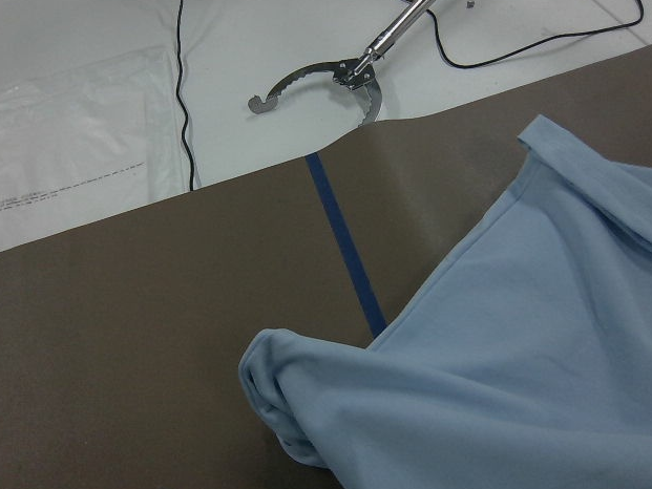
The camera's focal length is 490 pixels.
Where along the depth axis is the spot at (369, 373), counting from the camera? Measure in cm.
25.3 cm.
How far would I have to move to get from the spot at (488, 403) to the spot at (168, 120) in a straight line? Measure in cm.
49.1 cm.
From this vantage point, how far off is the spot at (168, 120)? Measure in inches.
23.2 in.
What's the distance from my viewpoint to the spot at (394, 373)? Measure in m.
0.252 m.
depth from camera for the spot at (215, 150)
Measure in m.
0.550 m.
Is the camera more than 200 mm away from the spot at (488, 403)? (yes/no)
Yes.
